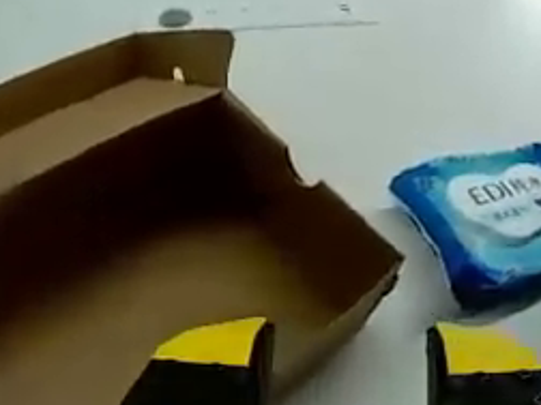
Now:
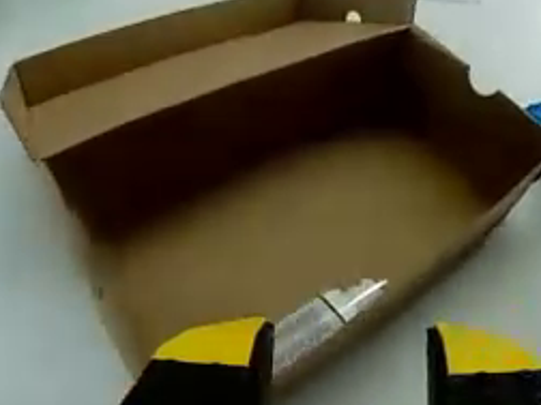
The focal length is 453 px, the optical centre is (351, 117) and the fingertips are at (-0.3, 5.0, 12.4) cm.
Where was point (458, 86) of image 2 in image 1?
[279, 170]
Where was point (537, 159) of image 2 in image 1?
[386, 267]
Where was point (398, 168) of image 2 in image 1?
[226, 267]
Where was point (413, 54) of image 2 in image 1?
[229, 125]
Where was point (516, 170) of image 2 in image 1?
[364, 276]
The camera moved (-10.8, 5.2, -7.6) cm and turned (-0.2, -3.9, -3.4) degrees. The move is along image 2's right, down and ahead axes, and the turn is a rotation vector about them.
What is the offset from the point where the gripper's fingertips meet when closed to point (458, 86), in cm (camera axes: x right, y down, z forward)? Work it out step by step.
Same point in image 1: (279, 170)
Lens distortion: small
With the camera's turn undone = (279, 170) rotated by (0.2, 3.9, 3.4) degrees = (307, 165)
Parallax in x = 307 - 458 = -151 px
Pixels from centre = 307 - 351 = -44 px
Depth = (focal length * move right - pixels from centre * move ahead) / parallax = (453 * (-10.8) - (-44) * (-7.6)) / (-151) = (-4892.4 - 334.4) / (-151) = -5226.8 / (-151) = 34.6 cm
Right of the camera = (x - centre x) * depth / focal length = (458 - 351) * 34.6 / 453 = 8.2 cm
Down from the camera = (y - centre y) * depth / focal length = (86 - 117) * 34.6 / 453 = -2.4 cm
Offset = (right, down, depth) - fingertips = (8.2, -2.4, 34.6) - (-0.3, 5.0, 12.4) = (8.5, -7.4, 22.2) cm
Would closing now pinch that exact spot? no
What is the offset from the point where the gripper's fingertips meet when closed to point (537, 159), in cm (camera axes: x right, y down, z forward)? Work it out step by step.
Same point in image 1: (386, 267)
Lens distortion: too large to triangulate
Estimated depth: about 30.7 cm
Right of the camera: about 13.4 cm
Down from the camera: about 3.1 cm
Offset = (right, down, depth) - fingertips = (13.4, 3.1, 30.7) - (-0.3, 5.0, 12.4) = (13.7, -1.9, 18.3) cm
Would closing now pinch that exact spot? no
